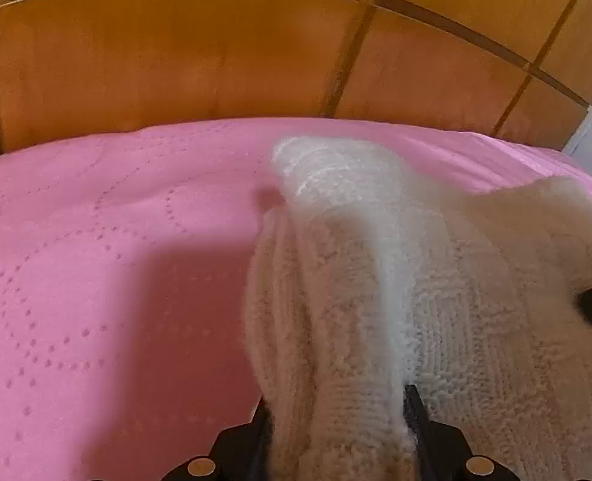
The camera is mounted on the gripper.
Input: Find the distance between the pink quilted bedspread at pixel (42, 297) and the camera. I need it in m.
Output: about 0.172 m
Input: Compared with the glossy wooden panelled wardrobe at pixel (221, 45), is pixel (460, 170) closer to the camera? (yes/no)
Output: no
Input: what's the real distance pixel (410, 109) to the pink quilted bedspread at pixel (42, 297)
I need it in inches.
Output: about 19.3 in
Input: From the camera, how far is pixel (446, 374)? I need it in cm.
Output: about 12.0 cm
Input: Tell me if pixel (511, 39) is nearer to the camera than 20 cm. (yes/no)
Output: no
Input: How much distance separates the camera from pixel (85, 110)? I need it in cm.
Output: about 29.6 cm
